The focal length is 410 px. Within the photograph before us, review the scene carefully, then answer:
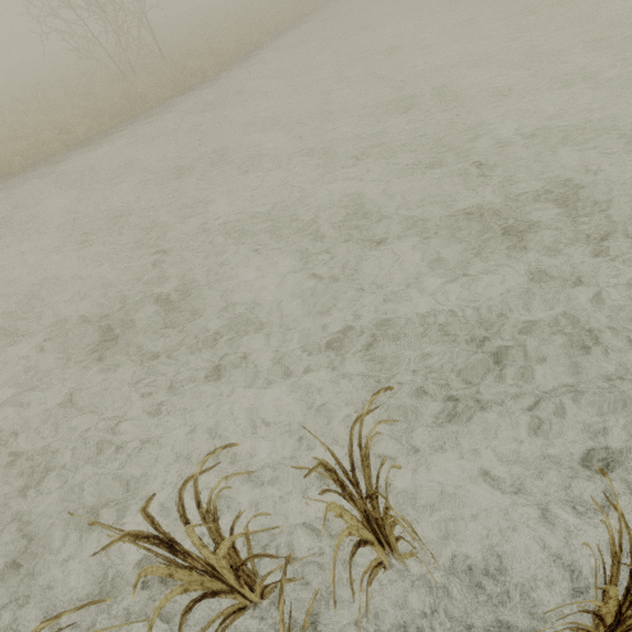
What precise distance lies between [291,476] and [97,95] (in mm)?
19081

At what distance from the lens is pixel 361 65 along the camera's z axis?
1222cm

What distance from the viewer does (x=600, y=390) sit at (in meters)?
3.23

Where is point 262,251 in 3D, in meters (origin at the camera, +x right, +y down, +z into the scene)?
(-0.77, -0.97, 6.10)

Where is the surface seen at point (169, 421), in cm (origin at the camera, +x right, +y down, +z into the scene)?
(-145, 105, 431)

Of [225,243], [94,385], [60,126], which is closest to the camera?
[94,385]

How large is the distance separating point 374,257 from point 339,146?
3982 millimetres

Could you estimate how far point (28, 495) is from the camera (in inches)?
164

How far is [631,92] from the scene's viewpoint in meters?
6.68

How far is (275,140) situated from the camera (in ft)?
30.5

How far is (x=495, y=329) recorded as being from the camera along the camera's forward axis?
3.95m

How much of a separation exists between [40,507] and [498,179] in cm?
668

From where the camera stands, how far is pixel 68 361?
17.9ft

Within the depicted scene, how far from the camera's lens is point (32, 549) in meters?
3.75

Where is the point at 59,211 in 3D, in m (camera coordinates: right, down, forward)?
(-5.63, -2.34, 9.39)

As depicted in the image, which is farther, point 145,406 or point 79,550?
point 145,406

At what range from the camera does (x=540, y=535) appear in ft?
8.85

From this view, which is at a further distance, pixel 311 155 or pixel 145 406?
pixel 311 155

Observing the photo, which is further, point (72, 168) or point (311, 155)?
point (72, 168)

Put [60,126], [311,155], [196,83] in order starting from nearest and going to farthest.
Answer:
[311,155], [60,126], [196,83]

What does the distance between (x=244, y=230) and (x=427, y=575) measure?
5350mm

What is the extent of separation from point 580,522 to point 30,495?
15.3ft

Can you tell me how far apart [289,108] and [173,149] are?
3227mm
